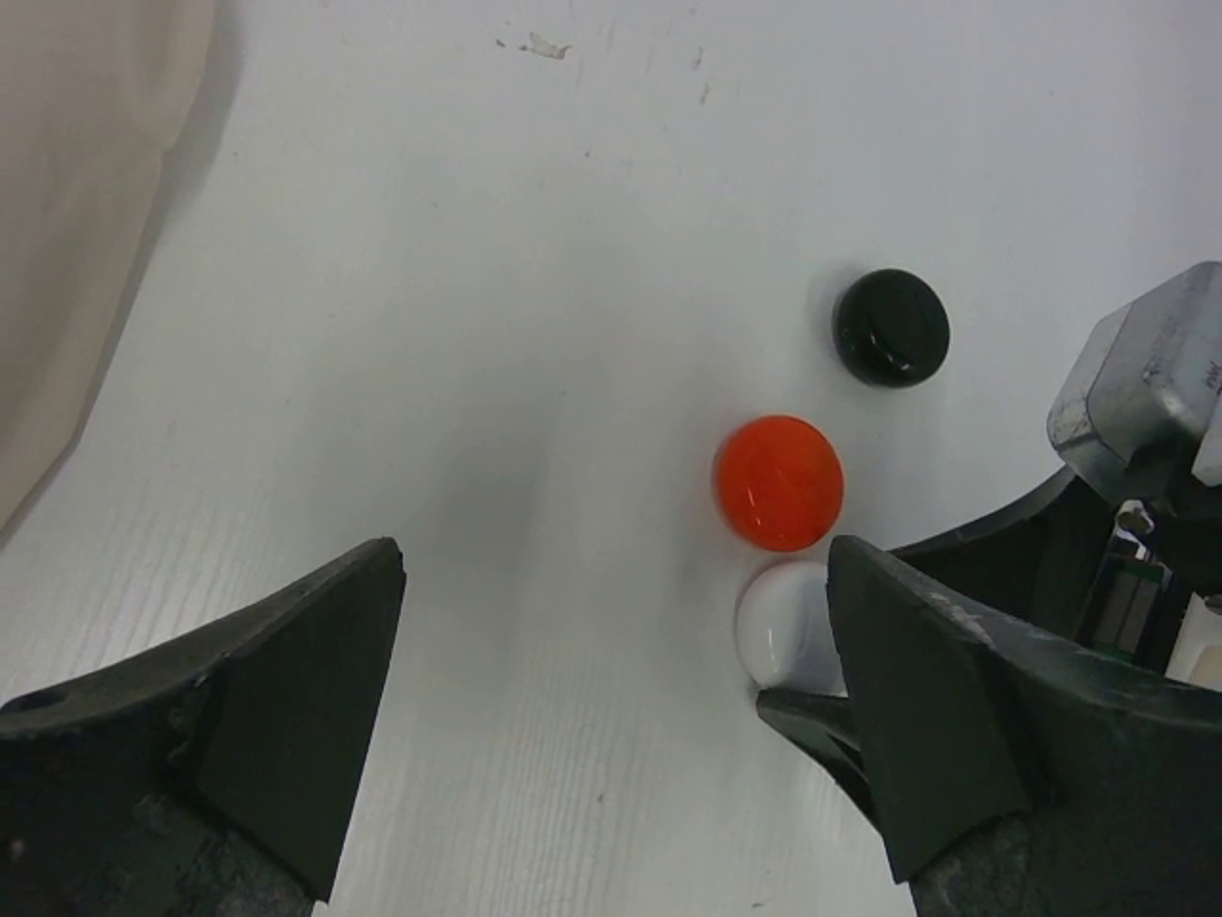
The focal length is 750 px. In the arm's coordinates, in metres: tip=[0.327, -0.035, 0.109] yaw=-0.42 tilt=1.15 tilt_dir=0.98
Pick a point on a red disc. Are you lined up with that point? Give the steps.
Red disc: pixel (778, 478)
Going straight down, the gripper lands at: (503, 584)
Gap right in the image ~ 0.091 m
Gap up in the image ~ 0.036 m
Image right, in the arm's axes = (cos(yaw), sin(yaw)) = (cos(-0.42), sin(-0.42)) = (0.913, -0.408)
Image up, in the arm's axes = (-sin(yaw), cos(yaw)) = (0.408, 0.913)
Move = gap right * image right + gap up * image up = 0.091 * (0.913, -0.408) + 0.036 * (0.408, 0.913) = (0.098, -0.004) m
Target = tip + move = (0.327, -0.035) + (0.098, -0.004) = (0.425, -0.039) m
Length of the move = sqrt(0.098**2 + (-0.004)**2) = 0.098 m
Lined up (within 0.02 m)? 0.098 >= 0.02, so no
